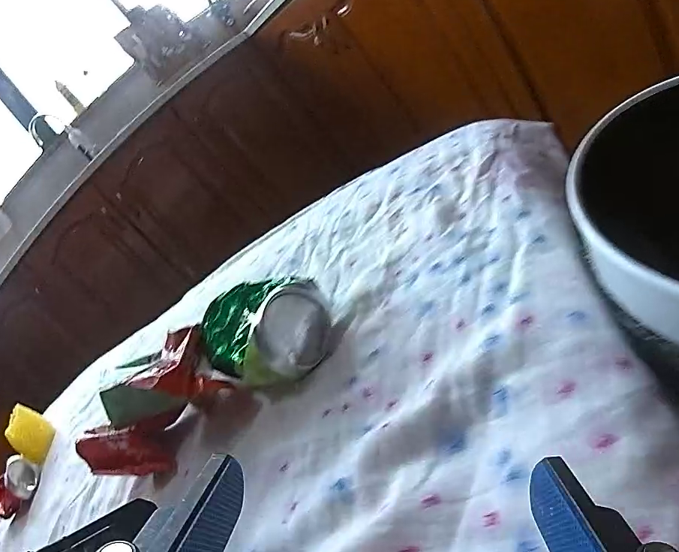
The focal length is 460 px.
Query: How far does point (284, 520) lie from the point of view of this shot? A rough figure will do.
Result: 0.19 m
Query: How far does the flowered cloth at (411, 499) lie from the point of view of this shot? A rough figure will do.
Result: 0.15 m
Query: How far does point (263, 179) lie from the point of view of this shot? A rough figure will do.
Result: 1.53 m
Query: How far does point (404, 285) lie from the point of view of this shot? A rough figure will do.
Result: 0.26 m
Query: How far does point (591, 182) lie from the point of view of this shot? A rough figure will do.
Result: 0.19 m
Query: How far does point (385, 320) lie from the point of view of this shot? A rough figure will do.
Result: 0.25 m
